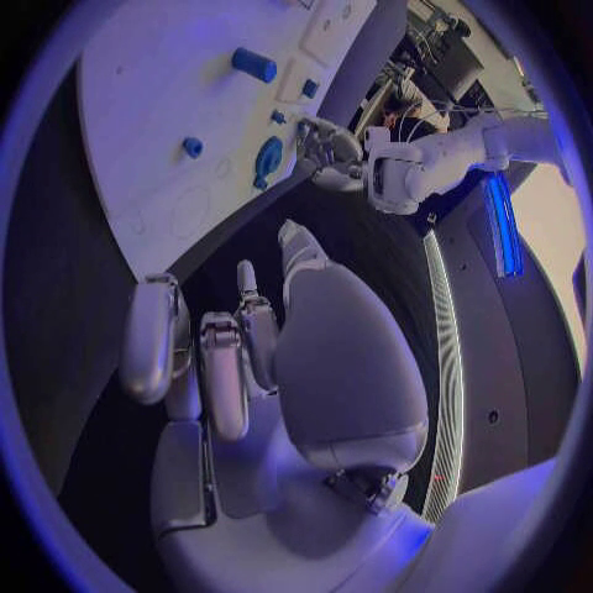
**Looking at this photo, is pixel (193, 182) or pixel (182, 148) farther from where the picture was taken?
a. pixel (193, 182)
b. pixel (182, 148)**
a.

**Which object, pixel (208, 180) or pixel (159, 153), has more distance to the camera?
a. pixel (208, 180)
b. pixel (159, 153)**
a.

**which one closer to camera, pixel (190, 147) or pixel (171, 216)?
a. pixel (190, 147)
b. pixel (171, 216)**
a.

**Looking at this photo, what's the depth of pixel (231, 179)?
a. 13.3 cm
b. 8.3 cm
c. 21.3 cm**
c.

